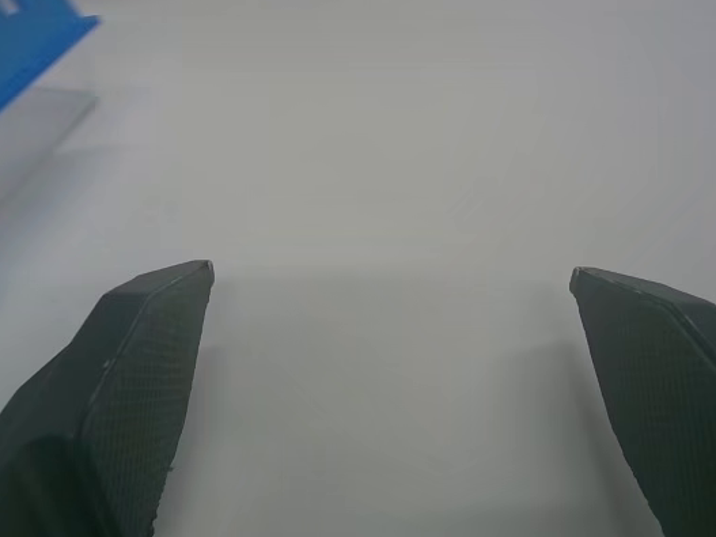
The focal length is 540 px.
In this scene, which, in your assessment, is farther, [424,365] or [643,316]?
[424,365]

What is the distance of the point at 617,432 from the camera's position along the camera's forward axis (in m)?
0.084

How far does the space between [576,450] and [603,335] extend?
0.88 inches

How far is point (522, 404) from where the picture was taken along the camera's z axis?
0.335 ft

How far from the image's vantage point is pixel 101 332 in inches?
2.66

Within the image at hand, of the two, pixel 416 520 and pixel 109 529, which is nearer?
pixel 109 529

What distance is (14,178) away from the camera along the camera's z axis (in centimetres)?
16.6

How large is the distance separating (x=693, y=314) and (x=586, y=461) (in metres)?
0.036

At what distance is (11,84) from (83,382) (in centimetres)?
11.7

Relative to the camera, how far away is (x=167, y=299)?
80mm

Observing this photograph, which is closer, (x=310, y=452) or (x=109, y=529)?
(x=109, y=529)

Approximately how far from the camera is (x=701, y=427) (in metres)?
0.065

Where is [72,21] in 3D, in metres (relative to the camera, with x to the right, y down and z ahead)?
(-0.085, -0.074, 0.155)

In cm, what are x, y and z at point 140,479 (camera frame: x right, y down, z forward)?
(-2.8, 2.7, 6.9)

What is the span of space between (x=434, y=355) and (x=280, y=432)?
0.112 ft

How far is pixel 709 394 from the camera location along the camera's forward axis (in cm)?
6.4

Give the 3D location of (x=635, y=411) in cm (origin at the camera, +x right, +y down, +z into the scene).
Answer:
(4.1, 2.1, 7.9)

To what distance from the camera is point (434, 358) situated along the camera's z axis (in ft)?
0.361

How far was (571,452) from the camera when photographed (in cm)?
9.6

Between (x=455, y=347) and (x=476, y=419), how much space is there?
0.016 meters
